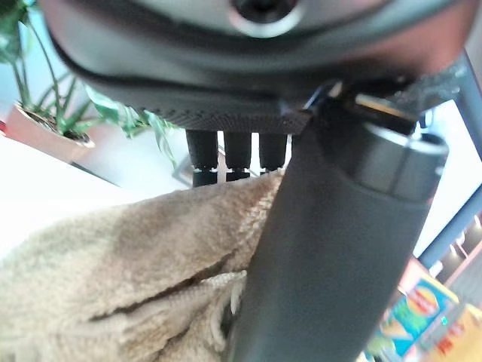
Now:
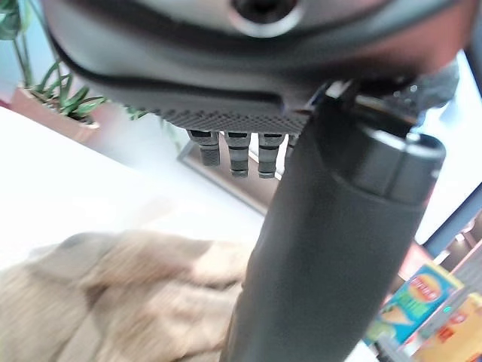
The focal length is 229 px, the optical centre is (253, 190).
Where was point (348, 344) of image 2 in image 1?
on the gripper
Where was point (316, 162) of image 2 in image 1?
on the gripper
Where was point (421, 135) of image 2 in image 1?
on the gripper
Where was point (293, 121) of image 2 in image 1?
on the gripper
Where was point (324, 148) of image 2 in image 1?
on the gripper
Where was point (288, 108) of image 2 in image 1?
on the gripper
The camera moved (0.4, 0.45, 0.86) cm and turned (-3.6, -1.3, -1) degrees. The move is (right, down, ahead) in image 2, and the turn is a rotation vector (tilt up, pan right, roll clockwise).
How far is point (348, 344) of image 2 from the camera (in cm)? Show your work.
Same point in image 1: it moves with the camera, so can't triangulate
Estimated depth ≈ 7.2 cm
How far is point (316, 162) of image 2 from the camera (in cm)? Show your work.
Same point in image 1: it moves with the camera, so can't triangulate
Estimated depth ≈ 6.1 cm
